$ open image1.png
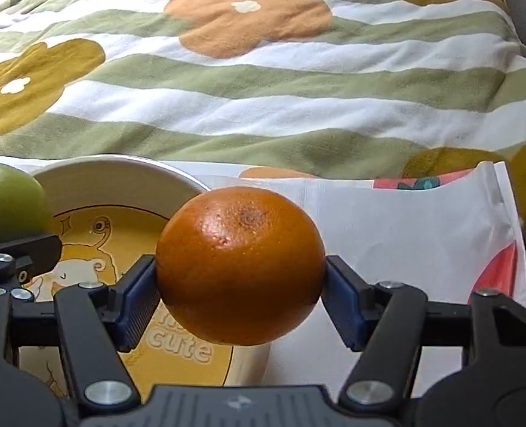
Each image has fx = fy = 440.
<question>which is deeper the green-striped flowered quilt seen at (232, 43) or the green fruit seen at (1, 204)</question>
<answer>the green-striped flowered quilt</answer>
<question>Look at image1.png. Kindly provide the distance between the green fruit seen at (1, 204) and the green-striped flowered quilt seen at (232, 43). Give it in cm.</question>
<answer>54.0 centimetres</answer>
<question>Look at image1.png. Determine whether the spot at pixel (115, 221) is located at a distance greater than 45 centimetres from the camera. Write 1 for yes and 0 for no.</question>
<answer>0</answer>
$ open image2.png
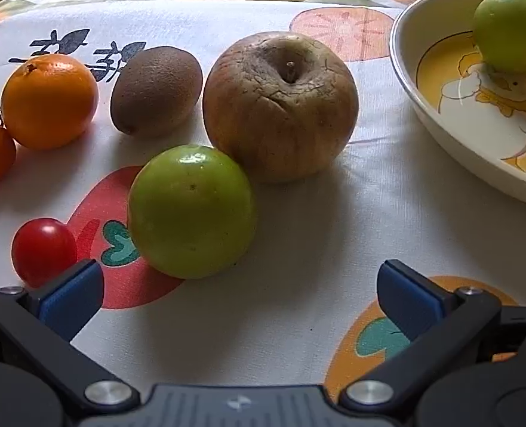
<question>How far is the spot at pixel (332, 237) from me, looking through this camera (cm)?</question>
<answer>19.7 centimetres</answer>
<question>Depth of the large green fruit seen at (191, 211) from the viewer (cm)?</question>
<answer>16.1 centimetres</answer>
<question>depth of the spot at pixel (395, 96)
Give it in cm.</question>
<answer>24.9 centimetres</answer>
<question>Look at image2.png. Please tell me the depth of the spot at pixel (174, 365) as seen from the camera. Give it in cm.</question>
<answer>16.7 centimetres</answer>
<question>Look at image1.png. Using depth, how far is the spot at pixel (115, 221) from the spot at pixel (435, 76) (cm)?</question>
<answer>48.5 centimetres</answer>
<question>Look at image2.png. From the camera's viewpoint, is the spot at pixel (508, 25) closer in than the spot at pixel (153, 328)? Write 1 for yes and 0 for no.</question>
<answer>0</answer>
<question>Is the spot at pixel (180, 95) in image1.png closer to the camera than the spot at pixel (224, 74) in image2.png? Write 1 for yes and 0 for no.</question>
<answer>0</answer>
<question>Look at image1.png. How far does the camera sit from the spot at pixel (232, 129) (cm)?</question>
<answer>54.9 centimetres</answer>
